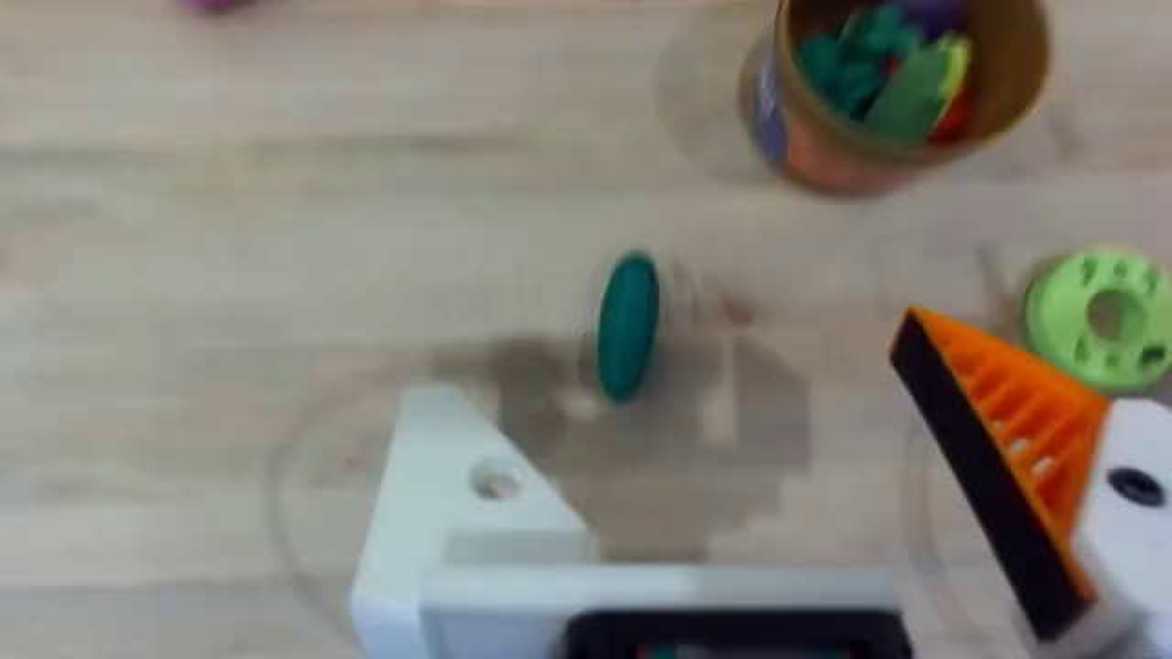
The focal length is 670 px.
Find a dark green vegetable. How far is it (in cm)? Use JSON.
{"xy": [625, 328], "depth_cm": 37.6}
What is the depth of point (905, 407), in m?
0.423
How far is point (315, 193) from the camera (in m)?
0.448
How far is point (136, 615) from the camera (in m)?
0.380
